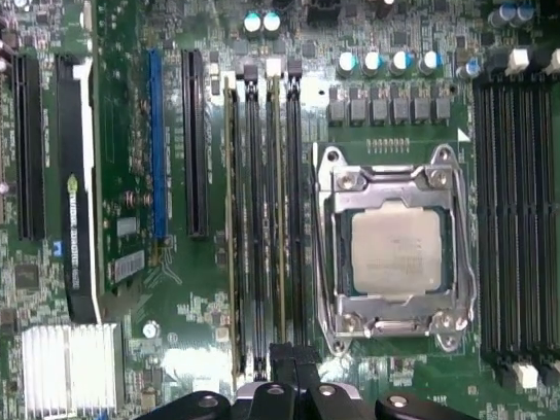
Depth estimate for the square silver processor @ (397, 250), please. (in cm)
Approximately 19.9 centimeters
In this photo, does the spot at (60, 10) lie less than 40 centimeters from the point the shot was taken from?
Yes
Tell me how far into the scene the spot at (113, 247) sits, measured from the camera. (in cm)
Approximately 13.9 centimeters
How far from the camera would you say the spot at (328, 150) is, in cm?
Approximately 20.3 centimeters
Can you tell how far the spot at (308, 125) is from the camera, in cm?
Approximately 20.4 centimeters
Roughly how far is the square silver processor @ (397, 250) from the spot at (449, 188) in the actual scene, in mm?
Approximately 40 millimeters
